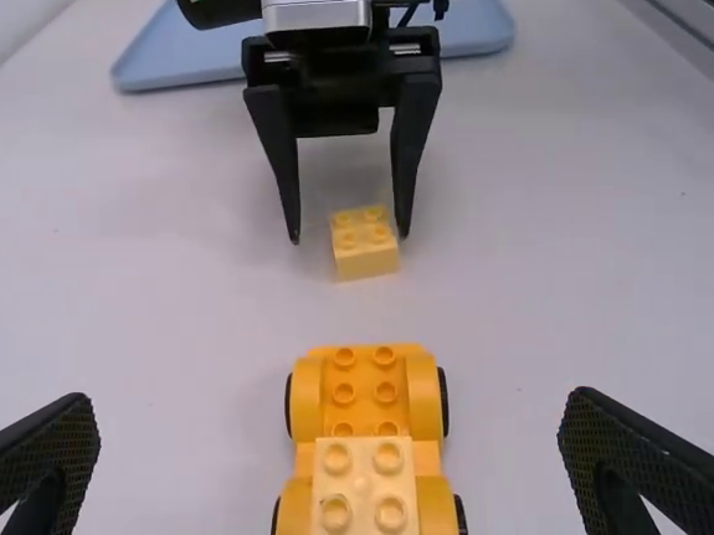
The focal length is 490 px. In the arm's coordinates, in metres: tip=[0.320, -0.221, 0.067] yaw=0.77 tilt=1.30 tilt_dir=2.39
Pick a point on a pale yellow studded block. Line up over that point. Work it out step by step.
Pale yellow studded block: pixel (364, 479)
Spot straight below the gripper: (371, 528)
Gap right in the picture ≈ -0.002 m
Gap up in the picture ≈ 0.014 m
Picture right, in the arm's axes = (cos(yaw), sin(yaw)) = (cos(0.77), sin(0.77)) = (0.718, 0.696)
Picture up, in the arm's axes = (-sin(yaw), cos(yaw)) = (-0.696, 0.718)
Move = gap right × picture right + gap up × picture up = -0.002 × (0.718, 0.696) + 0.014 × (-0.696, 0.718) = (-0.011, 0.009) m
Target = tip + move = (0.320, -0.221) + (-0.011, 0.009) = (0.309, -0.212) m
Length of the move = √((-0.011)² + 0.009²) = 0.014 m
Lined up already (within 0.02 m)? 0.014 < 0.02, so yes
